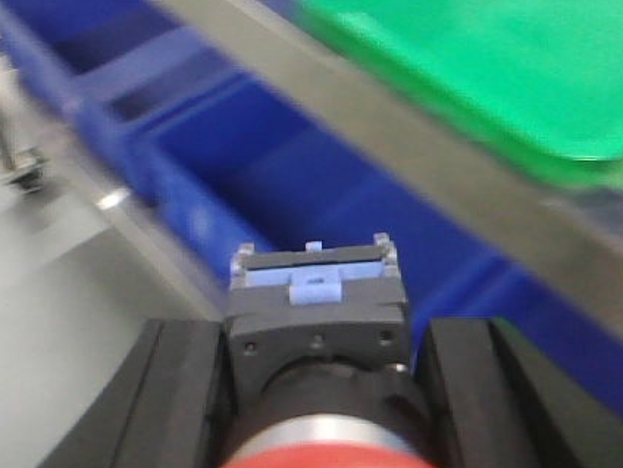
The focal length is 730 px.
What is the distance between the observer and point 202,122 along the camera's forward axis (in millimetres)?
962

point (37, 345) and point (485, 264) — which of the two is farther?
point (37, 345)

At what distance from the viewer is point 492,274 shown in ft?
2.611

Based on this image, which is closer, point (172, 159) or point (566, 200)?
point (566, 200)

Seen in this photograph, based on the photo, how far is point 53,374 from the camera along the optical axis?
4.336 ft

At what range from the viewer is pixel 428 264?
97.1 centimetres

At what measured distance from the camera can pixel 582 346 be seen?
2.902 feet

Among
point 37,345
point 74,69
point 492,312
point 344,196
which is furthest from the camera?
point 37,345

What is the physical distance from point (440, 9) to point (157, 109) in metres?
0.517

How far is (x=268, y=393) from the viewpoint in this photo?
0.107 metres

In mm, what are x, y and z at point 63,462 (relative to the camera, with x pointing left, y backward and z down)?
(28, -84, 25)

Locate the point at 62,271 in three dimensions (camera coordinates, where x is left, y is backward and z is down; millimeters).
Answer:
(495, -1467, 73)

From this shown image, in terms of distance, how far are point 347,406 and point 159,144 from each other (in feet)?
2.851

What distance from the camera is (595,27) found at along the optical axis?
49.9 centimetres

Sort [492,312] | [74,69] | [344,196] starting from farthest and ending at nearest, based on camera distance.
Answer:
[74,69] > [344,196] > [492,312]

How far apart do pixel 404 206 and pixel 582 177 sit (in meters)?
0.649

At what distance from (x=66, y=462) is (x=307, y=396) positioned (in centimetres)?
3.0

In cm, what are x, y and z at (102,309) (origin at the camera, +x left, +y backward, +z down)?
(40.0, -141.1, 14.3)

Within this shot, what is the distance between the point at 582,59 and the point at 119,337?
42.83 inches

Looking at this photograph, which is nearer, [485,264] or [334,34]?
[334,34]

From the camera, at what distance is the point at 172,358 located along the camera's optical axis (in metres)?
0.107

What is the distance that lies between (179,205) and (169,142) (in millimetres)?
85

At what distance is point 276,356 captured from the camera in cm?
11.2
